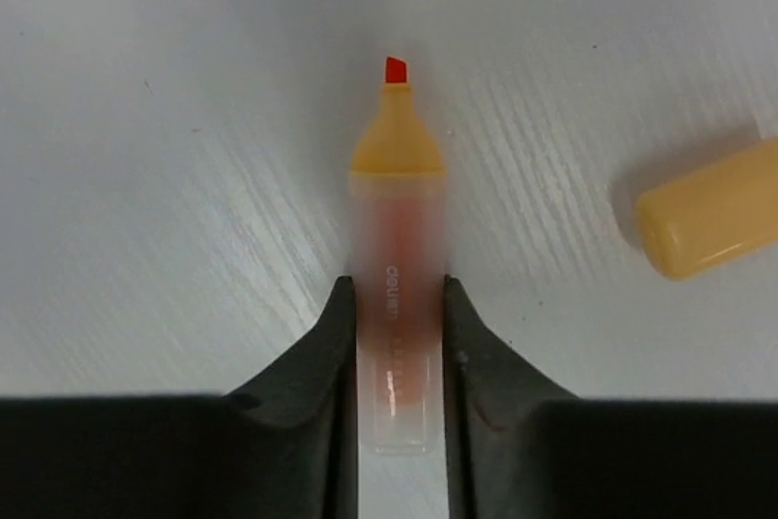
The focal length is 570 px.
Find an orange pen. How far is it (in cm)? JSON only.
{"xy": [399, 167], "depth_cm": 13.2}
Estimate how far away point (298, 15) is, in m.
0.136
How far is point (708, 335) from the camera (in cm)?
15.9
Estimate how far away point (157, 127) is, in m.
0.142
